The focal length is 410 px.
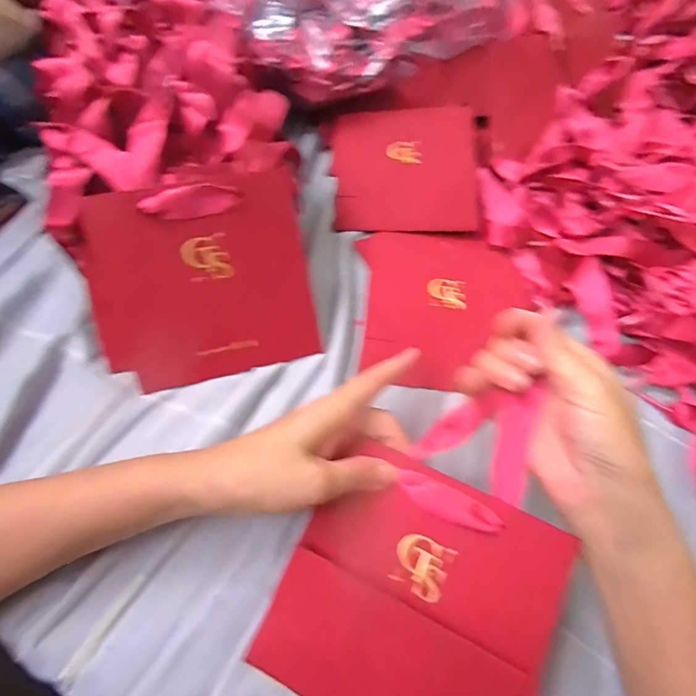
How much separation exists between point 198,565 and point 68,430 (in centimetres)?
13.6

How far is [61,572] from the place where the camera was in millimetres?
241

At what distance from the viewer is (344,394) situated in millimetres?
241

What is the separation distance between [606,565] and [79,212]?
377 mm

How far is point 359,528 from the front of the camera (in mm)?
240

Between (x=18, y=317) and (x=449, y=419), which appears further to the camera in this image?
(x=18, y=317)

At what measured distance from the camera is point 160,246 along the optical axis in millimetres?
281

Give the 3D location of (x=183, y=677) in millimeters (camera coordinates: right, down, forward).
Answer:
(-90, 179, 223)

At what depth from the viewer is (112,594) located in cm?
24.0

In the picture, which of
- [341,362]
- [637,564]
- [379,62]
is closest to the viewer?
[637,564]

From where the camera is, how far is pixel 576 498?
213mm

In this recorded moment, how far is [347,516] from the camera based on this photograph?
0.791 ft

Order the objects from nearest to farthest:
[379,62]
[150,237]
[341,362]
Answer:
[150,237] → [341,362] → [379,62]

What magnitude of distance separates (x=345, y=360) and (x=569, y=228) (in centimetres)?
22.8

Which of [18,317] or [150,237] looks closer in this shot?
[150,237]

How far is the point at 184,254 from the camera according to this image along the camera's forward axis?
280 mm

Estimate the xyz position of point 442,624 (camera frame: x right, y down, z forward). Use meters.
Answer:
(0.051, 0.149, 0.220)

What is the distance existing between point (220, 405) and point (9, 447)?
0.464ft

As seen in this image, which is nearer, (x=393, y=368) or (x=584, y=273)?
(x=393, y=368)

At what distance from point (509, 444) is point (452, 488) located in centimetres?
4.2

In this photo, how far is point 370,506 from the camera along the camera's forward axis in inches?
9.56

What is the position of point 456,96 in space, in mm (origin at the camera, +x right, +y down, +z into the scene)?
(114, -264, 427)

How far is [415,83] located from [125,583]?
0.504 m
